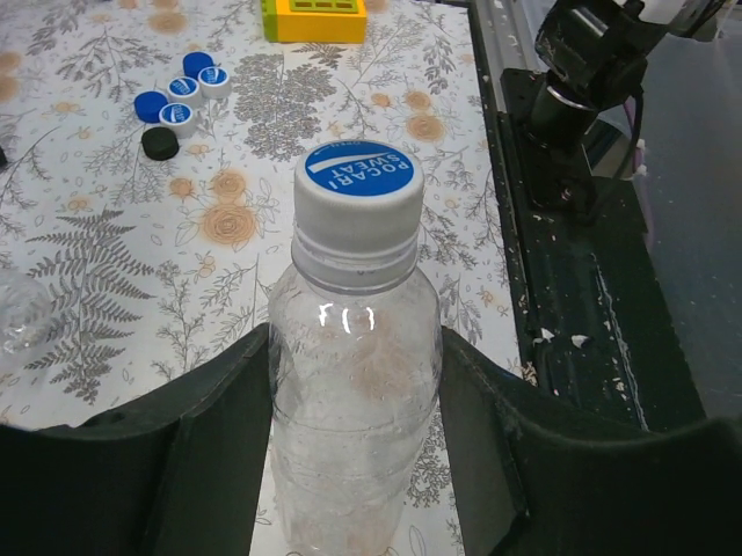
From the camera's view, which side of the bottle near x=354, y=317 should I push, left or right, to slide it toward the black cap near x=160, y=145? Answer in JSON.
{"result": "right"}
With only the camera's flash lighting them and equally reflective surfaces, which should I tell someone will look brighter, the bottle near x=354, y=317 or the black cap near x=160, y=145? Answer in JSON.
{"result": "the bottle"}
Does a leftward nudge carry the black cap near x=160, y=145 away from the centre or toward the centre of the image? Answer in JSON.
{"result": "away from the centre"}
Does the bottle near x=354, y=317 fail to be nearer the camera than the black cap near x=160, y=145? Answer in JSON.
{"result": "no"}
